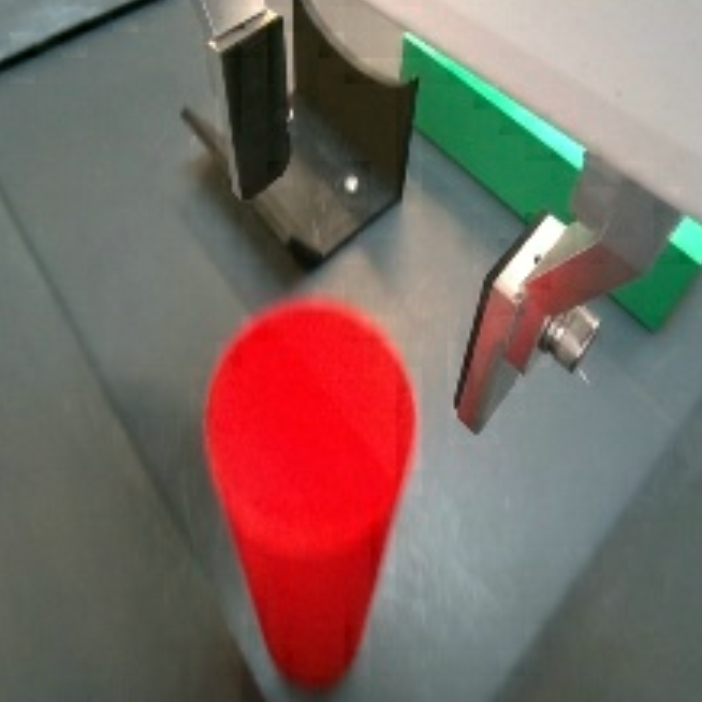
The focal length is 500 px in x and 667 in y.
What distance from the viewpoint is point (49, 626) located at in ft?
0.581

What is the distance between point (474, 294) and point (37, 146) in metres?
0.339

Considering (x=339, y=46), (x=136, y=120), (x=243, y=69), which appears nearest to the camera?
(x=243, y=69)

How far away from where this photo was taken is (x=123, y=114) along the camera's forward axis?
0.401 m

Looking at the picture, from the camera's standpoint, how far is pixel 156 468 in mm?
272

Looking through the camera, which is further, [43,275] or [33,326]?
[43,275]

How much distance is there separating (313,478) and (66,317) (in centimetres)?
26.6

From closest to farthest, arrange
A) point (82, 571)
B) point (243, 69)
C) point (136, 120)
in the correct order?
point (243, 69)
point (82, 571)
point (136, 120)

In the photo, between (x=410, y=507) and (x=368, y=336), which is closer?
(x=368, y=336)

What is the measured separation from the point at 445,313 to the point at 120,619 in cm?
22.7

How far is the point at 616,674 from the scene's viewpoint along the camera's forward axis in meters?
0.204

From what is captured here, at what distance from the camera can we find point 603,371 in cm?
31.7

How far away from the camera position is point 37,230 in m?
0.342

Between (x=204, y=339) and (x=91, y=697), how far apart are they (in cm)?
17.1

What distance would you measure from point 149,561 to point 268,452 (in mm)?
140

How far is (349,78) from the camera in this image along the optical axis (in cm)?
35.4

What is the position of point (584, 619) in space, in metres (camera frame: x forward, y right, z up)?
(0.232, 0.108, -0.093)

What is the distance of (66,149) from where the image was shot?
0.379 meters

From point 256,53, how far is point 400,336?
199 millimetres

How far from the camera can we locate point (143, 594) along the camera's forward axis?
21.0cm

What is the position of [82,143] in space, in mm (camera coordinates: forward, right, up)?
(383, -208, 121)

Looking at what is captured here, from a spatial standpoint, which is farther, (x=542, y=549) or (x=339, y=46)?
(x=339, y=46)

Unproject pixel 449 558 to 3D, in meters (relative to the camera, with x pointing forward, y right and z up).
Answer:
(0.260, 0.051, -0.081)
